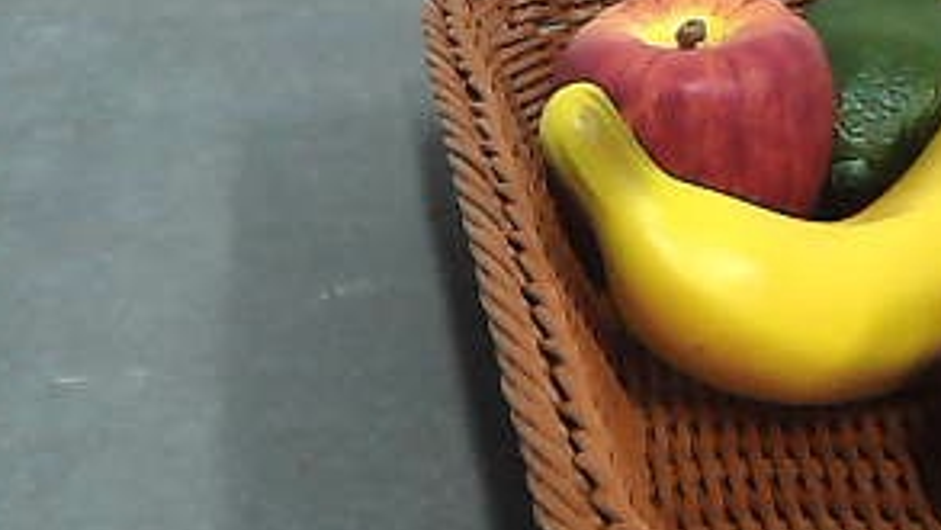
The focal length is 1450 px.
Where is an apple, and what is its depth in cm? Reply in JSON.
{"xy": [711, 69], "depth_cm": 33.6}
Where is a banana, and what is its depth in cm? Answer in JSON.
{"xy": [785, 309], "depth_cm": 29.8}
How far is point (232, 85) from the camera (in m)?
0.529
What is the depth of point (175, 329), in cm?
39.0
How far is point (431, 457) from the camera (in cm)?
33.7
